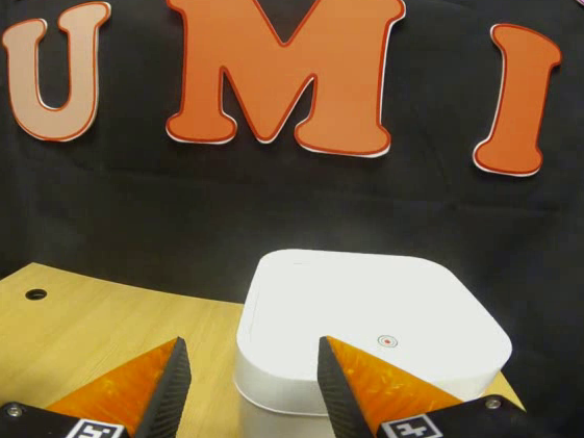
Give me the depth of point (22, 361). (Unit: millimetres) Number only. 378
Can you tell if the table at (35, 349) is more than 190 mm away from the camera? yes
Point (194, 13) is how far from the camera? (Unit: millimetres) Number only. 398
